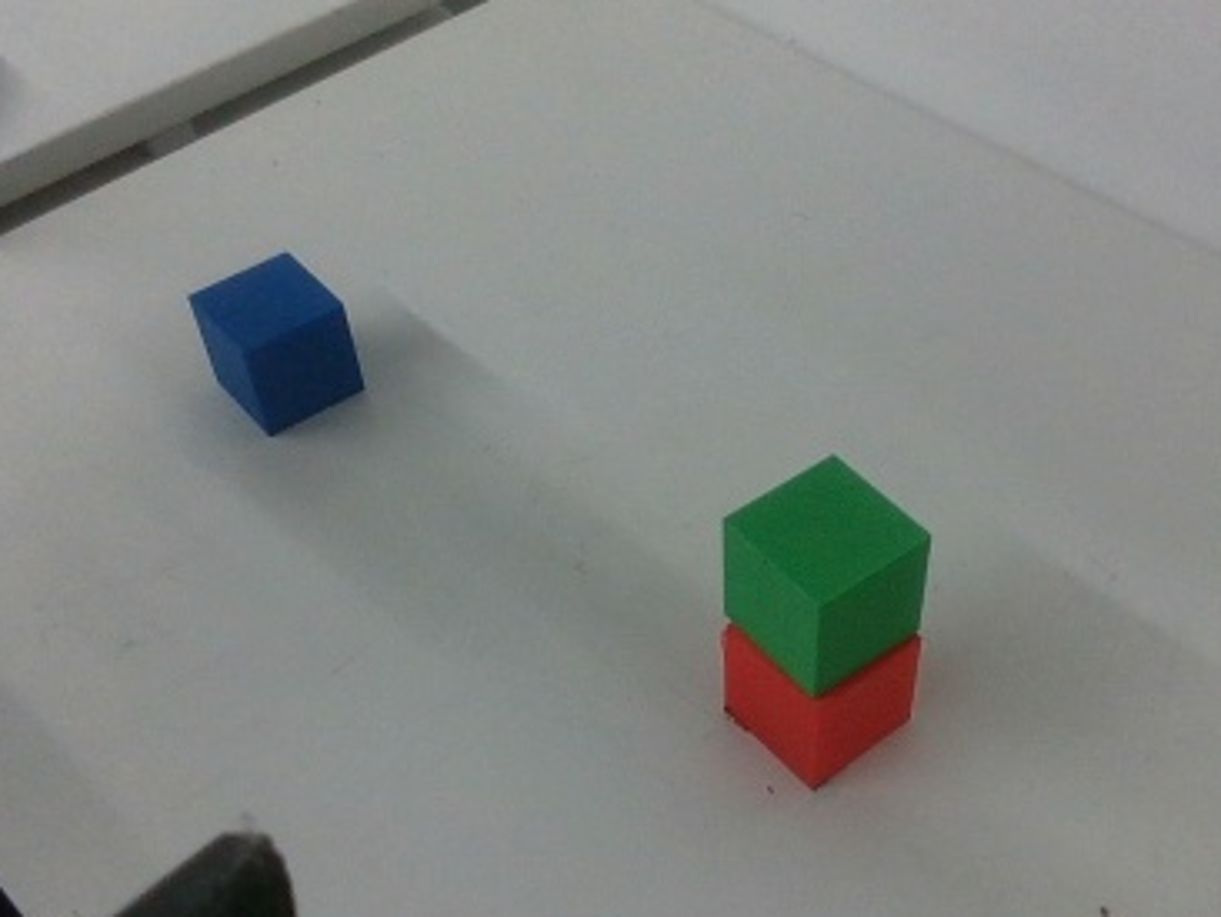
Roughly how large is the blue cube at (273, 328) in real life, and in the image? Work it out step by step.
True size ≈ 6.9 cm
Endpoints: (246, 268), (312, 414)
Apparent size = √((312 − 246)² + (414 − 268)²) = 160 px
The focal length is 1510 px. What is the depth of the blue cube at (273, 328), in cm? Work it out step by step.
Distance from the camera = focal length × true size / apparent size = 1510 × 6.9 / 160 = 65.1 cm
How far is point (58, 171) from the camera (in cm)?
83.9
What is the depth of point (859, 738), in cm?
54.8
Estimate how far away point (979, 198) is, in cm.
77.5
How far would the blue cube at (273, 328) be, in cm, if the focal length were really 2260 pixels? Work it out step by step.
Distance from the camera = focal length × true size / apparent size = 2260 × 6.9 / 160 = 97.5 cm
